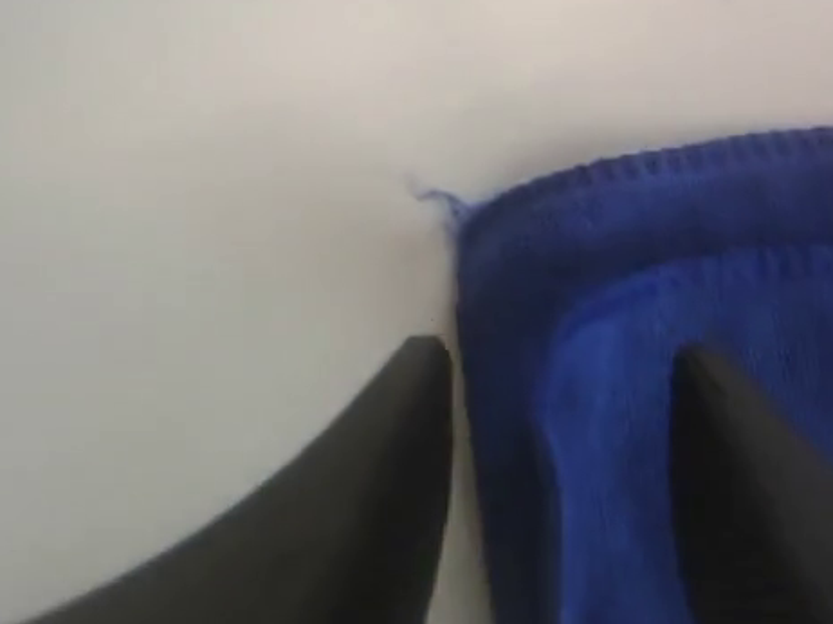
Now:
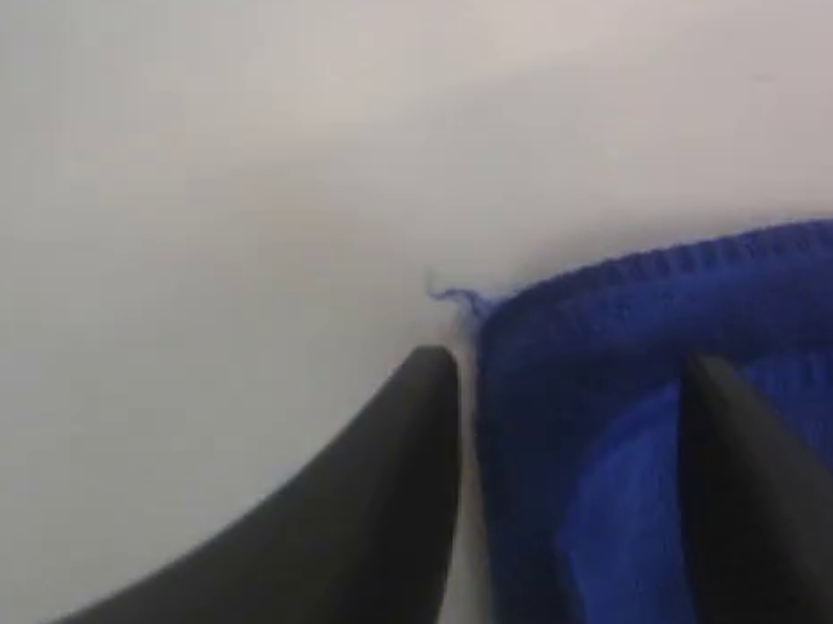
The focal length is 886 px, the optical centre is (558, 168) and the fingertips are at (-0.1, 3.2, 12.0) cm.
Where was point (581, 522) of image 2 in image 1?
[552, 392]
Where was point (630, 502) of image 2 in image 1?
[599, 379]
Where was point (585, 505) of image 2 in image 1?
[555, 378]
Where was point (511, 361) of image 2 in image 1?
[488, 256]
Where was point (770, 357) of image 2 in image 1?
[729, 252]
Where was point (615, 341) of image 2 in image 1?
[586, 236]
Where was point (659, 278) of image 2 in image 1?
[627, 181]
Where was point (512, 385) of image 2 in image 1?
[490, 277]
